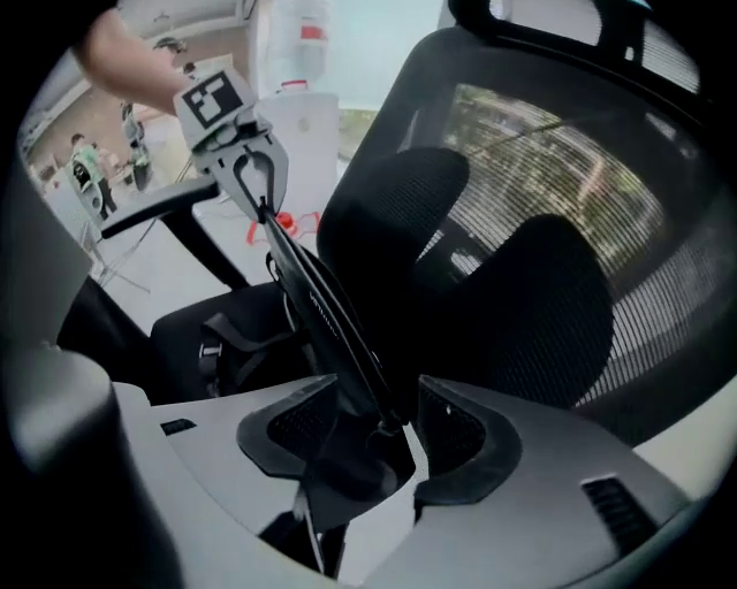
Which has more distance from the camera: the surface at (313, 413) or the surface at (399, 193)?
The surface at (399, 193)
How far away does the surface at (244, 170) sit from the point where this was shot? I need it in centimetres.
16 centimeters
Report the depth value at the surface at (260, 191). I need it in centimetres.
19 centimeters
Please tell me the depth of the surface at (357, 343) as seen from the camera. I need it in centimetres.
11 centimeters
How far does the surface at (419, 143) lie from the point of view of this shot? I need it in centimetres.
17 centimeters
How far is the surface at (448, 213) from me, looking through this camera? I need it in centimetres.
16 centimeters
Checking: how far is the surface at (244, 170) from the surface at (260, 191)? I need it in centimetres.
4 centimeters
